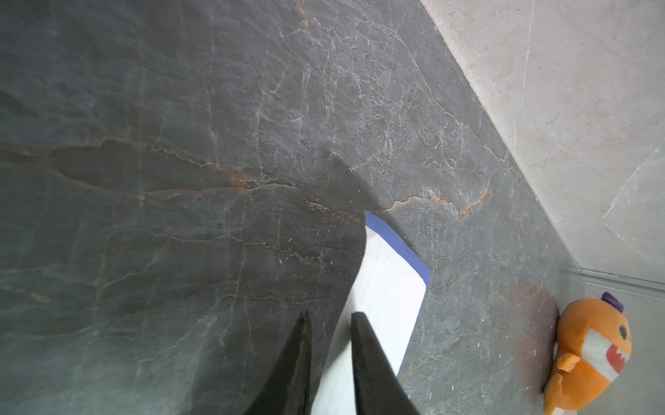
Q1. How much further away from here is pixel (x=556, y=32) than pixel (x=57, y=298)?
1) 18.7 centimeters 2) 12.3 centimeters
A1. 2

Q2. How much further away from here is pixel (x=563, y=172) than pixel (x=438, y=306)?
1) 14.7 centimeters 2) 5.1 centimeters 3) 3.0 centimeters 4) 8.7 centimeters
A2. 1

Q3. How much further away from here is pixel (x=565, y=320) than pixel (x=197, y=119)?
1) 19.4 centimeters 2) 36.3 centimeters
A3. 2

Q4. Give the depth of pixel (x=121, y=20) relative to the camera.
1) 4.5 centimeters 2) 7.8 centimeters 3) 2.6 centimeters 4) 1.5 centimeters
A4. 2

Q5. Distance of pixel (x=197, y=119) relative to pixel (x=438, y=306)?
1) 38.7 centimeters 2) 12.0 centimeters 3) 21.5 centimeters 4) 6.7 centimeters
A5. 3

